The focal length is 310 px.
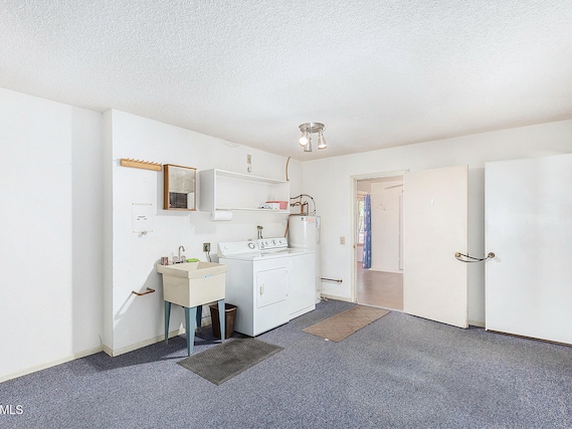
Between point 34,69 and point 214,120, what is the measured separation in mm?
1563

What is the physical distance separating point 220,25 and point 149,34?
1.47 feet

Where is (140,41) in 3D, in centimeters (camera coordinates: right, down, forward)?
(-90, -106, 187)

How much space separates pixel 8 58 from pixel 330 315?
13.6 ft

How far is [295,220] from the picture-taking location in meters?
5.05

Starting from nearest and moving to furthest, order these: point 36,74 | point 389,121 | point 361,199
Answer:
point 36,74 < point 389,121 < point 361,199

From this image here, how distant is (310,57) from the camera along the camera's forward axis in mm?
2102

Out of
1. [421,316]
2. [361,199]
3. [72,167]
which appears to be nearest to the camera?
[72,167]

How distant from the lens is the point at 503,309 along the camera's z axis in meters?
3.61

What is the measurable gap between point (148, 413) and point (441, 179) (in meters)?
3.93

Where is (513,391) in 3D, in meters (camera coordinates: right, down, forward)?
(1.73, 1.35, 2.45)

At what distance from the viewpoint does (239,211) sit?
171 inches

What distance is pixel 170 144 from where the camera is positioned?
3.51 meters

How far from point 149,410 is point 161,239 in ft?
5.63

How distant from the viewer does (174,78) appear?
238cm

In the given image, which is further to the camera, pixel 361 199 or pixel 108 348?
pixel 361 199

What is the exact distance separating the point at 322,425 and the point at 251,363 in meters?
0.99

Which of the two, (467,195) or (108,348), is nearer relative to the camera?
(108,348)

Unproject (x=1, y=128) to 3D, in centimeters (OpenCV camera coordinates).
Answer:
(-233, -71, 245)

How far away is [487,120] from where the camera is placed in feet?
11.3

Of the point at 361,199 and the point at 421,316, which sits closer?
the point at 421,316

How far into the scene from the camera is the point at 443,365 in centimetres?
285

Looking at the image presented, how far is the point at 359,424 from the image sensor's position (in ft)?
6.62
